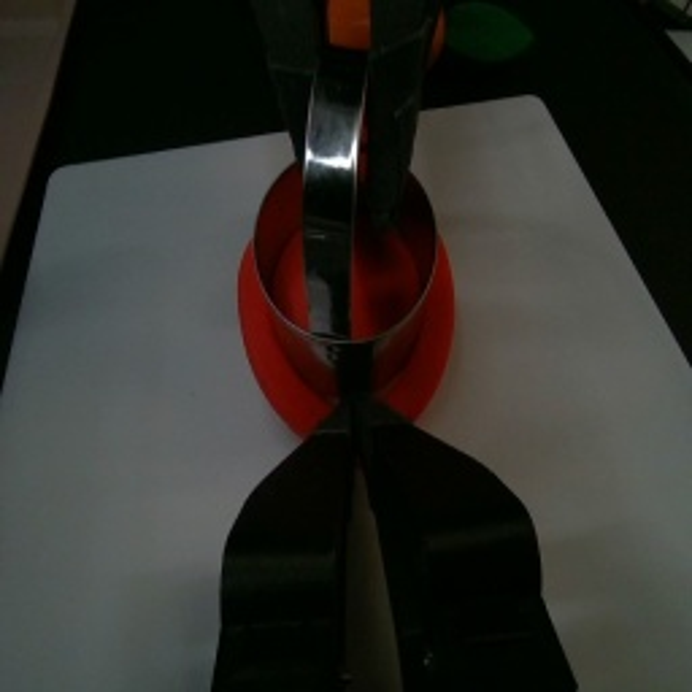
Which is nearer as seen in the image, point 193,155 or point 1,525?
point 1,525

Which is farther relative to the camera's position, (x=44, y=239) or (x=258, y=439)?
(x=44, y=239)

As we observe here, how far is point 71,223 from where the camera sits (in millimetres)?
203

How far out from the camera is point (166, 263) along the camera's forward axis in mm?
191

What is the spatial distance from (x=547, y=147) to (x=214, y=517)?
21.0 cm

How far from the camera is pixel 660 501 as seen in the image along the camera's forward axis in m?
0.144

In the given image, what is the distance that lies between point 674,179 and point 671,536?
144 mm

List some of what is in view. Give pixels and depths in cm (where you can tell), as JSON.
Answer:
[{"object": "white cutting board", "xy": [136, 406], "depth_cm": 16.2}, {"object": "red dough ring", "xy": [263, 339]}]

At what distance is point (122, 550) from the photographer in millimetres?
140

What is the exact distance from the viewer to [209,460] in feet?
0.501

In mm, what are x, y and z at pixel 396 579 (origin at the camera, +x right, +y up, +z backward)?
(13, -45, -108)

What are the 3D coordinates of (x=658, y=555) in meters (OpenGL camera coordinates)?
(0.103, -0.051, -0.137)

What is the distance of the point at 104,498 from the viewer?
5.81 inches

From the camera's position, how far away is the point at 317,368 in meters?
0.128

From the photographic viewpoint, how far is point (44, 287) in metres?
0.187

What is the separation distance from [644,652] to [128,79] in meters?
0.318

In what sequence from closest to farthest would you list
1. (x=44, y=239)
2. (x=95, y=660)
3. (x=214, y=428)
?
(x=95, y=660)
(x=214, y=428)
(x=44, y=239)

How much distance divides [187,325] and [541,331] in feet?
0.483
